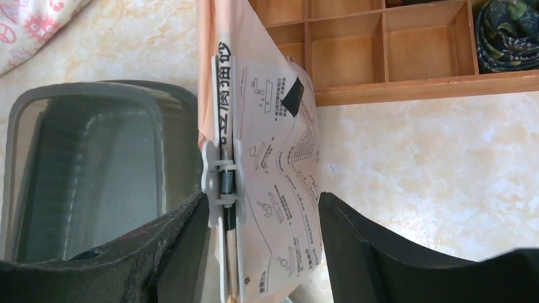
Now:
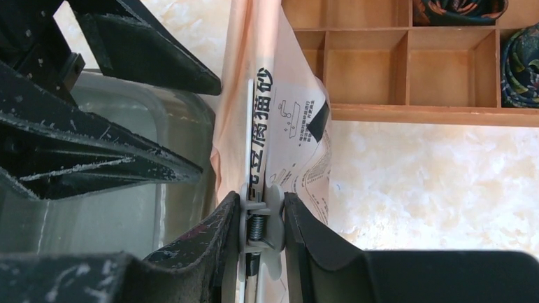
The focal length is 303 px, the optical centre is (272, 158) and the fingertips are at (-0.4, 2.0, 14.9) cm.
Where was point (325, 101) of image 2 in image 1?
[297, 78]
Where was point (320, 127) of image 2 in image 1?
[295, 102]
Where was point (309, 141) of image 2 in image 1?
[285, 115]
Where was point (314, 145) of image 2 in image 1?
[291, 119]
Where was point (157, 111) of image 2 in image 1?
[153, 110]
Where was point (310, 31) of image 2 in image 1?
[291, 24]
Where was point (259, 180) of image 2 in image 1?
[226, 141]
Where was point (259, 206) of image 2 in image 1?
[227, 162]
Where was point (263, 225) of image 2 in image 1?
[233, 179]
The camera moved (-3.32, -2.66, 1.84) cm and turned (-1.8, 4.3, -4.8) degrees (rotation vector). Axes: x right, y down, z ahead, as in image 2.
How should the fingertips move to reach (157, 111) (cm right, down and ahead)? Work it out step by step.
Match in image 1: (153, 110)
Lens distortion: small
Without the rotation = (153, 110) rotated by (1.8, -4.3, 4.8) degrees = (130, 87)
Shift in x = 130 - 157 = -27 px
Pixels from centre = 130 - 272 = -142 px
Depth = (focal length * move right - pixels from centre * move ahead) / shift = (303 * (-3.32) - (-142) * 1.84) / (-27) = (-1005.96 - (-261.28)) / (-27) = -744.68 / (-27) = 27.6 cm
Right of the camera = (x - centre x) * depth / focal length = (157 - 272) * 27.6 / 303 = -10.5 cm
Down from the camera = (y - centre y) * depth / focal length = (111 - 158) * 27.6 / 303 = -4.3 cm
Offset = (right, down, depth) - fingertips = (-10.5, -4.3, 27.6) - (-0.4, 2.0, 14.9) = (-10.1, -6.3, 12.7) cm
Between the fingers? no
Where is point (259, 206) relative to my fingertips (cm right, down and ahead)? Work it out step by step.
Match in image 1: (227, 162)
Lens distortion: small
Without the rotation = (227, 162) rotated by (1.8, -4.3, 4.8) degrees = (204, 148)
Shift in y = 148 - 206 = -58 px
Pixels from centre = 148 - 158 = -10 px
Depth = (focal length * move down - pixels from centre * move ahead) / shift = (303 * (-2.66) - (-10) * 1.84) / (-58) = (-805.98 - (-18.4)) / (-58) = -787.58 / (-58) = 13.6 cm
Right of the camera = (x - centre x) * depth / focal length = (259 - 272) * 13.6 / 303 = -0.6 cm
Down from the camera = (y - centre y) * depth / focal length = (206 - 158) * 13.6 / 303 = 2.2 cm
Offset = (right, down, depth) - fingertips = (-0.6, 2.2, 13.6) - (-0.4, 2.0, 14.9) = (-0.2, 0.2, -1.3) cm
Between the fingers? yes
